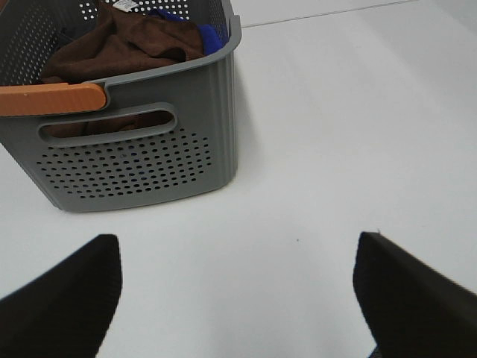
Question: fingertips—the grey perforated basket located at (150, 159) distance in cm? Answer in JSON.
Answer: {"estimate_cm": 27.3}

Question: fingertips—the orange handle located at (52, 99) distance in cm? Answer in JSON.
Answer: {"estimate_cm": 23.7}

